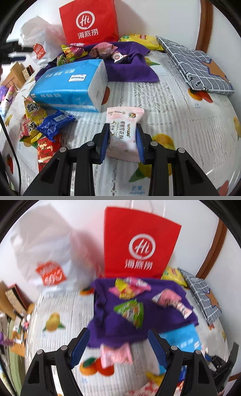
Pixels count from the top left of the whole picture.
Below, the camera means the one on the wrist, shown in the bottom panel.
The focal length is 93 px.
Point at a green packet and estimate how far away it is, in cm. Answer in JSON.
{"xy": [131, 312], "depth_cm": 22.2}
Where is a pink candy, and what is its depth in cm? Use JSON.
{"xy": [170, 299], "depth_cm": 26.1}
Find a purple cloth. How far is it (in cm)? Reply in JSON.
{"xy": [108, 320], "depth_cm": 24.8}
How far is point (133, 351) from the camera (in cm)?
20.5
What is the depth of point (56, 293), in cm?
27.4
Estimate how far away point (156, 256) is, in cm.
26.0
